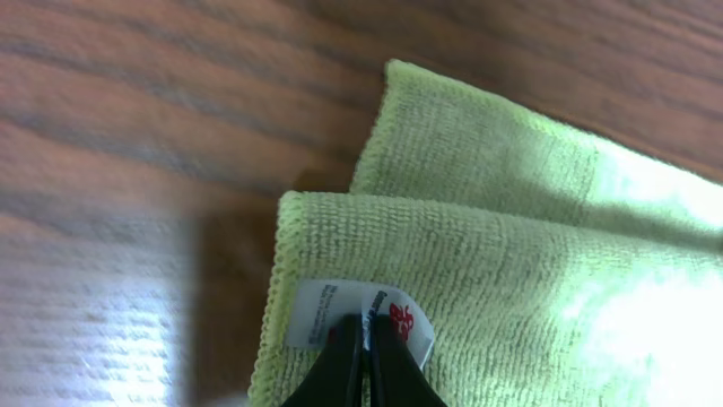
the surface at [273, 271] depth value: 3 inches
the surface at [572, 320] depth value: 4 inches
the surface at [653, 312] depth value: 5 inches
the surface at [336, 214] depth value: 3 inches
the surface at [463, 354] depth value: 4 inches
the surface at [3, 148] depth value: 3 inches
